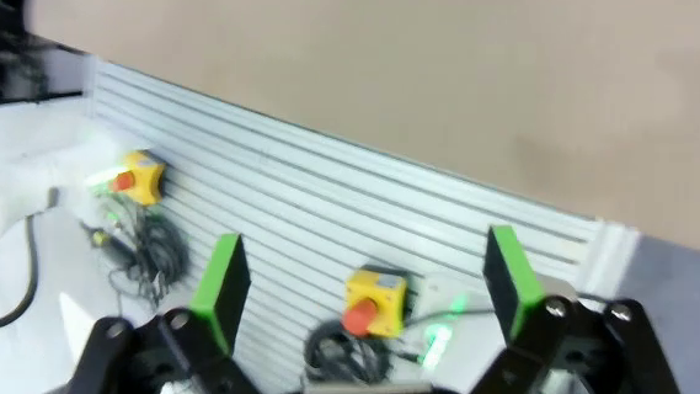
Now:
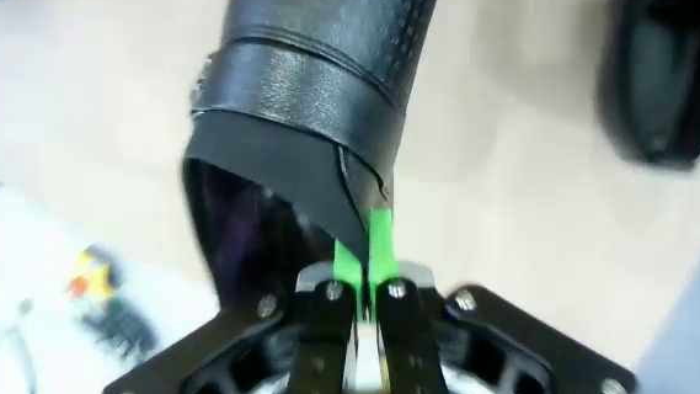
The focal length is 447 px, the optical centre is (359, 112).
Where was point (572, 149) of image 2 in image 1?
out of view
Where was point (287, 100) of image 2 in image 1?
out of view
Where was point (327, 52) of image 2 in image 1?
out of view
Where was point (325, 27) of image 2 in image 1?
out of view
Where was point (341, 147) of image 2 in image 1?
out of view
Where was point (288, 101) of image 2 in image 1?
out of view
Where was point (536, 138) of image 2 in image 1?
out of view
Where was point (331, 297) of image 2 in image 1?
on the gripper
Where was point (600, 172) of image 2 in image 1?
out of view
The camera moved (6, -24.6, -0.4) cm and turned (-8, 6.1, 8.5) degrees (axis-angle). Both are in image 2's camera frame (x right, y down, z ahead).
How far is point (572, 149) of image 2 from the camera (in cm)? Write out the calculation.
Same point in image 1: out of view, so can't triangulate
Estimated depth ≈ 29.1 cm
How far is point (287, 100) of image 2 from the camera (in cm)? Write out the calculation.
Same point in image 1: out of view, so can't triangulate
Estimated depth ≈ 11.4 cm
